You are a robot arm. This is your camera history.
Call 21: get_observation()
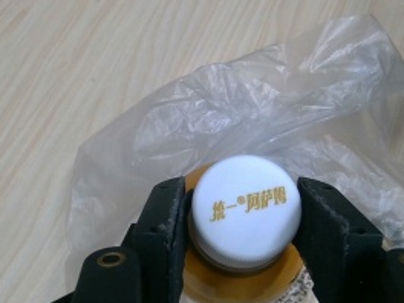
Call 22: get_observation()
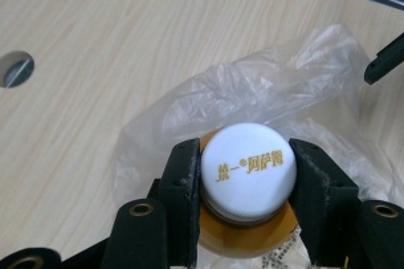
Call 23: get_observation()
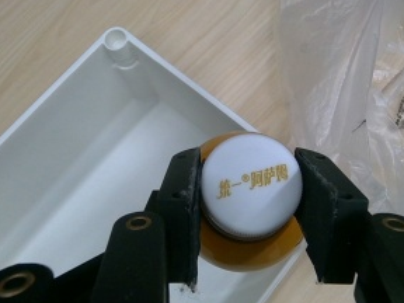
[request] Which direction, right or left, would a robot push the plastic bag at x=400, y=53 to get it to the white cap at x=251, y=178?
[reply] left
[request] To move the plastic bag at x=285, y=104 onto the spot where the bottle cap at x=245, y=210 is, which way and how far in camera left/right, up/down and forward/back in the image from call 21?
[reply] 1.7 inches to the left, 2.5 inches down, 5.8 inches back
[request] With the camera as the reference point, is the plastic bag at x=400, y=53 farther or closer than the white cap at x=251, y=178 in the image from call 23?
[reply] farther
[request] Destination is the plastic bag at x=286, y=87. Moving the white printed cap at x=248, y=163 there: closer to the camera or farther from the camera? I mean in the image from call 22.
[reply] farther
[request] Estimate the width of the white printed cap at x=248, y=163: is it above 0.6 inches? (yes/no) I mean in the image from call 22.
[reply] yes
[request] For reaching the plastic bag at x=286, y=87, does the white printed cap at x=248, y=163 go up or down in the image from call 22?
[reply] up
